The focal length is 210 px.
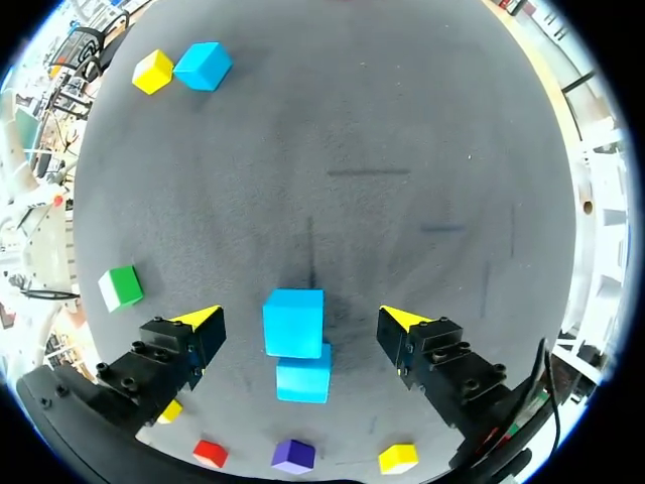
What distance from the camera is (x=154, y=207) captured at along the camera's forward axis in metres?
0.135

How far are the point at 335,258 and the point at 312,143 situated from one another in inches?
2.78

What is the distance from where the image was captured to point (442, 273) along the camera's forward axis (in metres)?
0.117

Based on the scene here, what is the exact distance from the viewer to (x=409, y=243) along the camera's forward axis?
11.8cm

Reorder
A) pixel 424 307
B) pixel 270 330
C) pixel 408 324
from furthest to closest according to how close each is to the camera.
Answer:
pixel 424 307
pixel 270 330
pixel 408 324

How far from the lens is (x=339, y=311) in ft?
0.409

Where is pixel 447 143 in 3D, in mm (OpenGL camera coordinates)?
(94, 62, -112)

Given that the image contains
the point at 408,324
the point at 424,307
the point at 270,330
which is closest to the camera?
the point at 408,324

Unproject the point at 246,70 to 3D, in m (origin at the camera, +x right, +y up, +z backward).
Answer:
(-0.048, 0.128, -0.123)

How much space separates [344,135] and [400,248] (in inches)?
3.01

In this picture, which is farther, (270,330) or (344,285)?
(344,285)

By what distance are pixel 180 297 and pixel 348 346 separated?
126 mm

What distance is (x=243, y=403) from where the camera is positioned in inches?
5.34

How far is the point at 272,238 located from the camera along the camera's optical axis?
12.6 centimetres

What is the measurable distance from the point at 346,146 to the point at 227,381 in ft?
0.644

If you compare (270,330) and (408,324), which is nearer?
(408,324)

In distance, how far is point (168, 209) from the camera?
13.3 centimetres

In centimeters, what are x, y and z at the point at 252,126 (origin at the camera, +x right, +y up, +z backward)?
(-3.7, 7.2, -12.4)

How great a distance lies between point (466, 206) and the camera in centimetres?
11.3

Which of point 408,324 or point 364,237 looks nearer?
point 408,324

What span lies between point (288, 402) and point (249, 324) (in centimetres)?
7.8

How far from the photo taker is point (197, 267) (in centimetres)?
13.3

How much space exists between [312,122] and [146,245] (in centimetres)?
15.8
